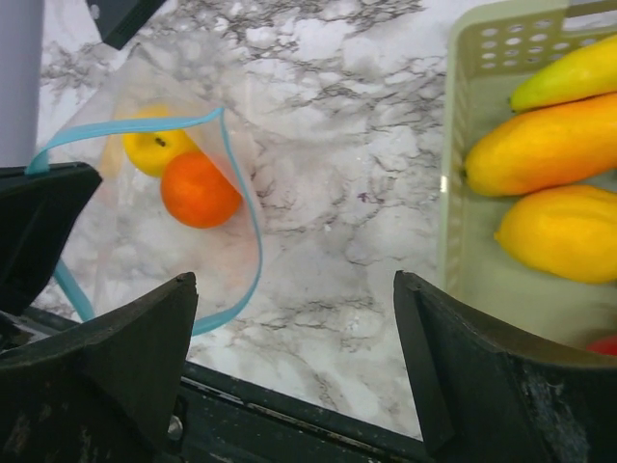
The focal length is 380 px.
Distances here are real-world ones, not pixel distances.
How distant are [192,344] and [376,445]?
0.229 m

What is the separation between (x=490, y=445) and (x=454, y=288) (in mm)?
227

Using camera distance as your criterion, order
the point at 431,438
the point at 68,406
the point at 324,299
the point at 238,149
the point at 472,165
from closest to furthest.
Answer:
the point at 68,406, the point at 431,438, the point at 472,165, the point at 324,299, the point at 238,149

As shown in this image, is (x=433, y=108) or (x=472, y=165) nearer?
(x=472, y=165)

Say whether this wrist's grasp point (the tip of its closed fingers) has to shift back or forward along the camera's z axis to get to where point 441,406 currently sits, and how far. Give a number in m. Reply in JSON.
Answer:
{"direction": "back", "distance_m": 0.051}

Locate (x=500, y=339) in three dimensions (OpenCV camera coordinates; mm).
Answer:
(41, 23, 81)

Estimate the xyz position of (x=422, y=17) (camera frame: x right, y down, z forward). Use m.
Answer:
(0.097, -0.188, 0.325)

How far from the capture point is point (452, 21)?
31.5 centimetres

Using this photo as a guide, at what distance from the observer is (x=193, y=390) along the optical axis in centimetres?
44.3

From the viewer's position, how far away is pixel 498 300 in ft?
0.987

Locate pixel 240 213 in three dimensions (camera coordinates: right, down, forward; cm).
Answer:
(-7.4, -2.1, 39.3)

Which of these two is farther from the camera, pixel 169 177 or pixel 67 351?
pixel 169 177

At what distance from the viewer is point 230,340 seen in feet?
1.364

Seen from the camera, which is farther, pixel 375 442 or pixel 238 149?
pixel 238 149

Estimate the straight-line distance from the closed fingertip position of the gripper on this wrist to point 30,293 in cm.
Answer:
14.6

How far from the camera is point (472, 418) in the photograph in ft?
0.259

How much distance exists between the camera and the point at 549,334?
286 millimetres

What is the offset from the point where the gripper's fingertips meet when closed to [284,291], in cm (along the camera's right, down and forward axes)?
(-2.1, 3.9, 23.7)

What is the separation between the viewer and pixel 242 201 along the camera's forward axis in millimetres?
380

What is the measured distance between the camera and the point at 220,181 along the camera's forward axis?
346mm

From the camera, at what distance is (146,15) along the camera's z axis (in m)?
0.453

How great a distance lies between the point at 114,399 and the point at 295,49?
368 millimetres

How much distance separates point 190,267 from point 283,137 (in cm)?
18.5

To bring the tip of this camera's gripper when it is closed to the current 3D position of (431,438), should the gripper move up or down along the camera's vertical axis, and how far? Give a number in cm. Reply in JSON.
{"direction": "down", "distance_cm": 3.9}

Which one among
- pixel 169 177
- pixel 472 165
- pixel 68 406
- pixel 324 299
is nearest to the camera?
pixel 68 406

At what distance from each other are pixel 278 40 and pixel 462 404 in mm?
388

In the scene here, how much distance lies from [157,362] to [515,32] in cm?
27.4
